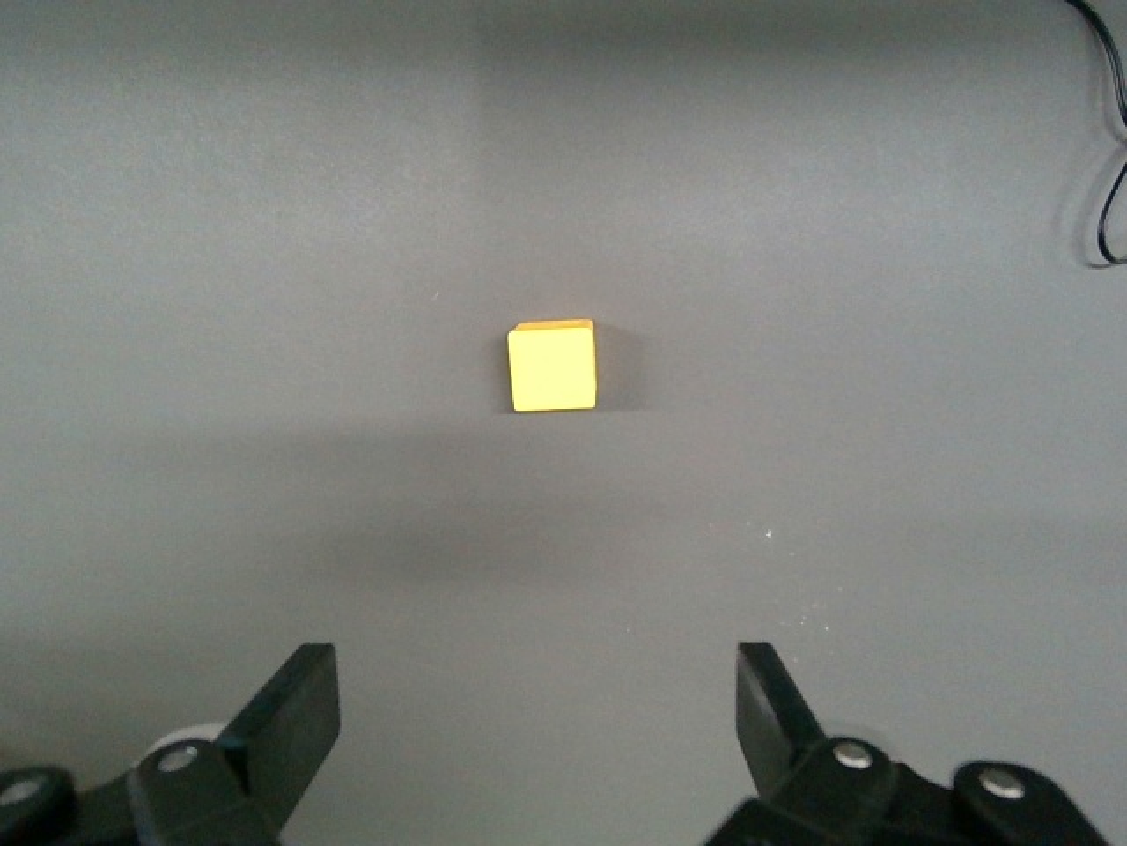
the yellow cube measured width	4.9 centimeters
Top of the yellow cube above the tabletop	5.7 centimeters
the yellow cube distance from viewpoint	40.6 centimeters
